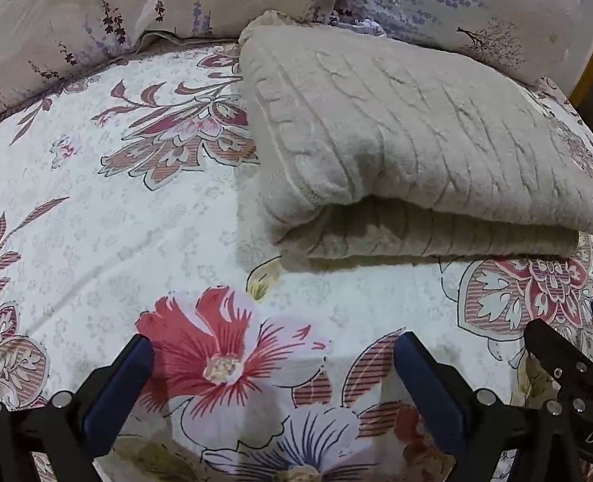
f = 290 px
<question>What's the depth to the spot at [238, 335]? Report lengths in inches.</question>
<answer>It's roughly 4.0 in from the lens.</answer>
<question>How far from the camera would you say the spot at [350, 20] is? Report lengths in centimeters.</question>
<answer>Roughly 25.6 cm.</answer>
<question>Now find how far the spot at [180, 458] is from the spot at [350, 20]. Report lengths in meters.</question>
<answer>That's roughly 0.392 m.</answer>
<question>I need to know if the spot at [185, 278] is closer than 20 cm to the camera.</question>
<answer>yes</answer>
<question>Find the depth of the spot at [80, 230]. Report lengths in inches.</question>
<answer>4.7 in.</answer>
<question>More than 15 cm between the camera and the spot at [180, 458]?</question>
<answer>no</answer>
